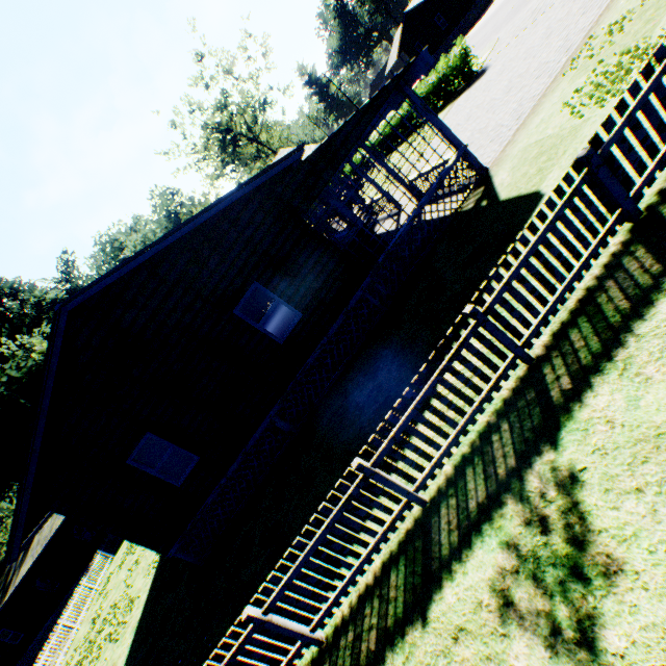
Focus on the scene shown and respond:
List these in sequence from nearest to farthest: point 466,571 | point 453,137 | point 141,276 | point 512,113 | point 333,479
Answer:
point 466,571
point 333,479
point 141,276
point 453,137
point 512,113

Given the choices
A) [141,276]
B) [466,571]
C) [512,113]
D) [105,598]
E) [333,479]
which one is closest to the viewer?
[466,571]

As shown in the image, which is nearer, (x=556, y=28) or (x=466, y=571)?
(x=466, y=571)

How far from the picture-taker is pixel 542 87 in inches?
395

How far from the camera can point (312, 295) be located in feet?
30.5

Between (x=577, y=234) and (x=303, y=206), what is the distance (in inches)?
230

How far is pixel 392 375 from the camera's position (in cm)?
750

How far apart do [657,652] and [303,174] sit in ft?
29.6

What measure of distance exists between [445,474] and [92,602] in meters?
28.6

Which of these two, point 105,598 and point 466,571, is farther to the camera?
point 105,598

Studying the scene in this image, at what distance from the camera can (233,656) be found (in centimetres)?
454

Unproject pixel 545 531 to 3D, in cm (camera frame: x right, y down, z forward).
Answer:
(214, 200, 336)

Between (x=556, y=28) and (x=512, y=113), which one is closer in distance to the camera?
(x=512, y=113)

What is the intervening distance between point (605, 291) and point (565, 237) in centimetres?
87

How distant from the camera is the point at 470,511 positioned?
162 inches

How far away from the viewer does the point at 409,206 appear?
14438mm

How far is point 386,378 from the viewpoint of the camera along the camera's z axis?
7.64 m

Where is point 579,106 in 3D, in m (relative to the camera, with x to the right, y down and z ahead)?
(5.64, -5.19, 7.64)

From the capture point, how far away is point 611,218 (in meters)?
4.63

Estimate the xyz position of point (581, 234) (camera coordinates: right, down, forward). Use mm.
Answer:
(3386, -1342, 4543)

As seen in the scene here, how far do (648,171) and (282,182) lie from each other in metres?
6.75

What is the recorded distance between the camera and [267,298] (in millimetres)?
28656

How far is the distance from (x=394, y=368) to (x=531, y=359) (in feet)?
10.7
